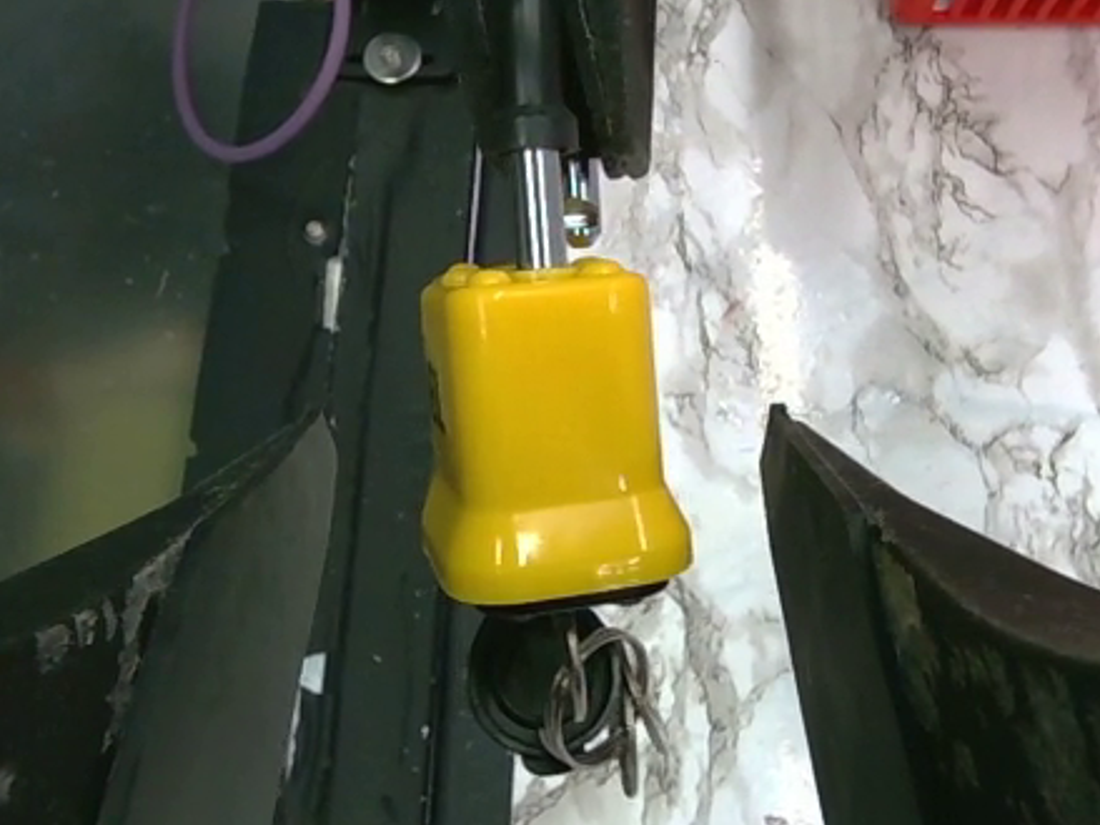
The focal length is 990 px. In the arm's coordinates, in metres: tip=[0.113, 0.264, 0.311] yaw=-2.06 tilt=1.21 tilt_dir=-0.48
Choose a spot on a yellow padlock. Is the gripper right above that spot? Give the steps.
Yellow padlock: pixel (547, 507)
Where the gripper would land: (545, 448)
Error right in the image ≈ 0.004 m
Error up in the image ≈ -0.015 m
Image right, in the arm's axes = (cos(yaw), sin(yaw)) = (cos(-2.06), sin(-2.06)) = (-0.470, -0.883)
Image up, in the arm's axes = (-sin(yaw), cos(yaw)) = (0.883, -0.470)
Move = error right × image right + error up × image up = 0.004 × (-0.470, -0.883) + (-0.015) × (0.883, -0.470) = (-0.015, 0.004) m
Goal = tip + move = (0.113, 0.264) + (-0.015, 0.004) = (0.098, 0.268) m
Length of the move = √((-0.015)² + 0.004²) = 0.016 m
Lined up (within 0.02 m)? 0.016 < 0.02, so yes
